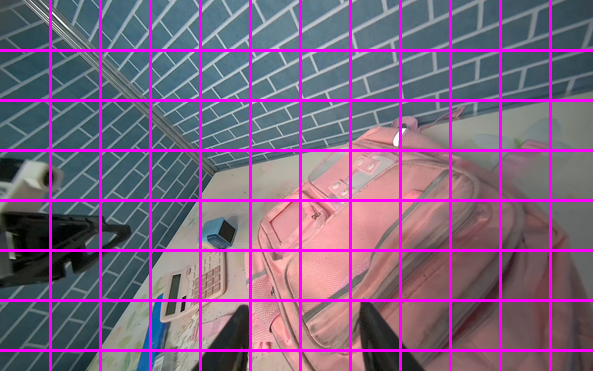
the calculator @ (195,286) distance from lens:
49 cm
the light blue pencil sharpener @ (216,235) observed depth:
52 cm
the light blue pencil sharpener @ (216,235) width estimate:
8 cm
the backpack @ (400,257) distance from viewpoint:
19 cm
